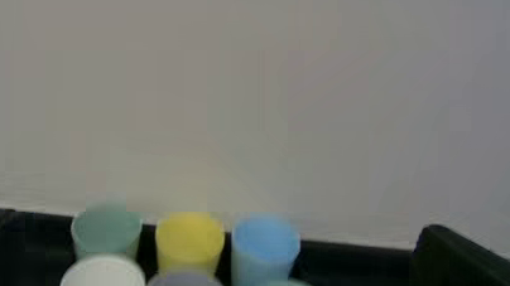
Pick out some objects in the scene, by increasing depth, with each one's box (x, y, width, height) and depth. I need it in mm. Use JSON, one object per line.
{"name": "yellow cup", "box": [155, 212, 70, 63], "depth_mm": 452}
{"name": "green cup", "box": [71, 204, 72, 56], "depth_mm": 460}

